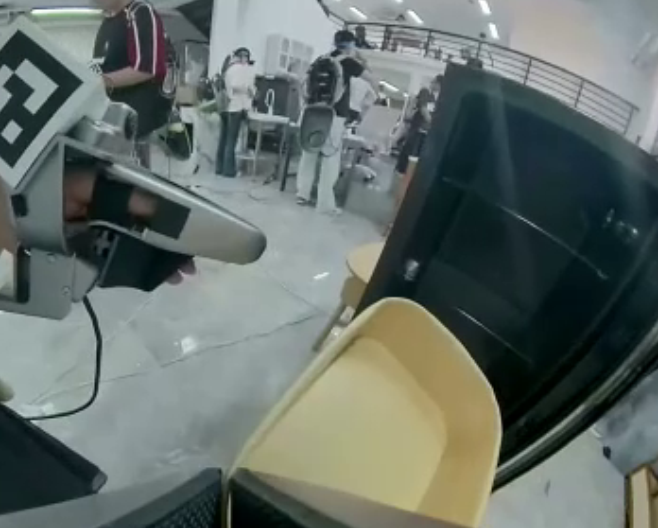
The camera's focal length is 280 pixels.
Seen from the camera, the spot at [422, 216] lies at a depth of 0.5 meters.
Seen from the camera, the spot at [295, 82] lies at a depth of 3.8 meters.
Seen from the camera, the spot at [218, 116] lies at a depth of 3.4 meters.
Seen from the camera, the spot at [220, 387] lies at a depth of 1.0 meters.
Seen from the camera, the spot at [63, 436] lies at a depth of 0.5 meters.
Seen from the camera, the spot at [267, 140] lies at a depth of 3.9 meters.
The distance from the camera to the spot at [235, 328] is 1.3 meters.
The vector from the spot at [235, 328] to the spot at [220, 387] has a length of 0.4 meters.
